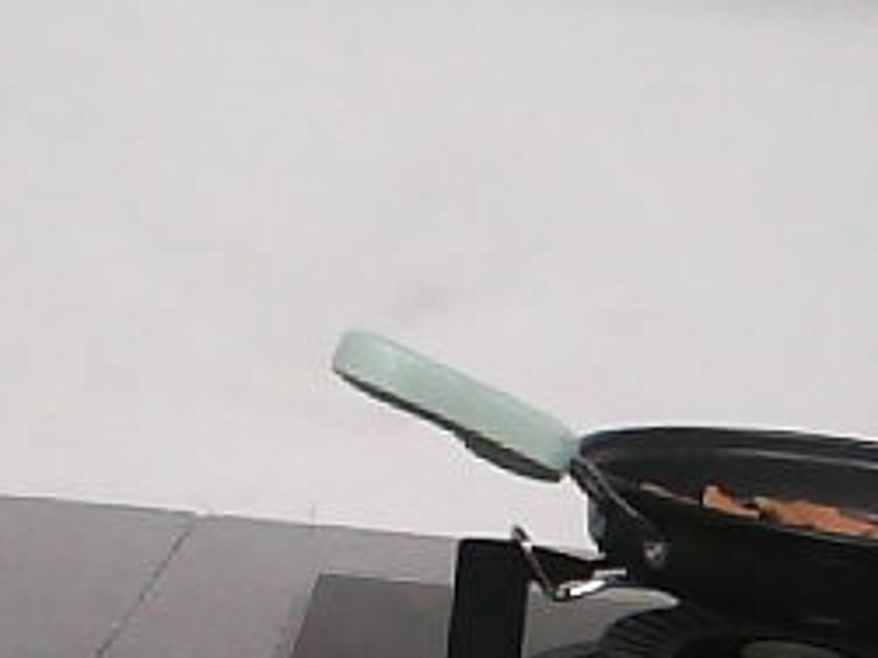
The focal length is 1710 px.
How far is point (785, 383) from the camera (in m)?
0.74
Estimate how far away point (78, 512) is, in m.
0.74
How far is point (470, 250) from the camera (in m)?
0.73
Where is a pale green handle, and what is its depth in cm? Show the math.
Location: (452, 400)
Edges: (336, 346), (571, 464)
Span in pixels = √((571 − 336)² + (464 − 346)²) = 263 px
Real span ≈ 6.5 cm
Distance from the camera = focal length × real span / span in pixels = 1710 × 6.5 / 263 = 42.3 cm
